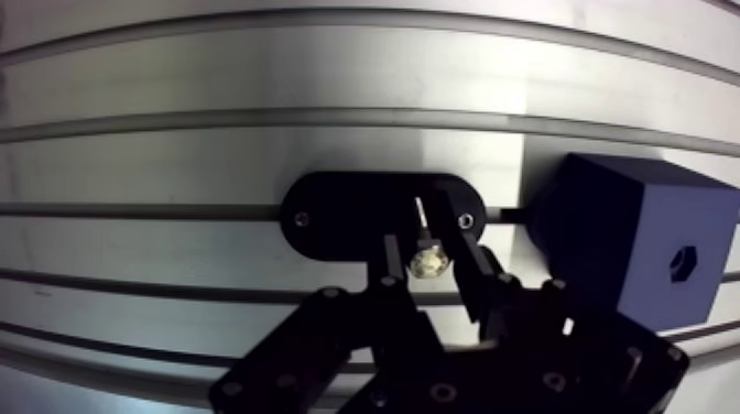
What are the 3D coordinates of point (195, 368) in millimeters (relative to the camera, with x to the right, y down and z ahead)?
(-104, 103, 251)

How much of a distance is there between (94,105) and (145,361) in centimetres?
17.0

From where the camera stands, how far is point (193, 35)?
0.189 meters

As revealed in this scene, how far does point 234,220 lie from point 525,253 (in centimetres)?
16.3

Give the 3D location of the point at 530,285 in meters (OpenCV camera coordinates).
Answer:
(0.104, 0.044, 0.232)

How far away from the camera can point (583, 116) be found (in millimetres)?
201

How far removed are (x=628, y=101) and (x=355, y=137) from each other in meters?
0.158

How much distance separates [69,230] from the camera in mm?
221

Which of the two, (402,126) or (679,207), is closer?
(679,207)

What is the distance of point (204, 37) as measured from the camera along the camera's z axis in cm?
19.0

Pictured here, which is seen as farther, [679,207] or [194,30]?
[194,30]

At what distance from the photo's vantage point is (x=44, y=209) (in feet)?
0.729

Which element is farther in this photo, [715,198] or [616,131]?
[616,131]

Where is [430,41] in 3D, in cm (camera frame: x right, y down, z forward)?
(3.7, -8.3, 19.1)

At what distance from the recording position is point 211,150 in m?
0.208

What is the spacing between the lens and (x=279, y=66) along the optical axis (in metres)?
0.195

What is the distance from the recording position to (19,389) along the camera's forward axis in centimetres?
24.9

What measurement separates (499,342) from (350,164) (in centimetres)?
12.5

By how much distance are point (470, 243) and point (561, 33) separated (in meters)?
0.130

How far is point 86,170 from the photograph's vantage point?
20.9 cm

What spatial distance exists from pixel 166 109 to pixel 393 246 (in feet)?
0.445
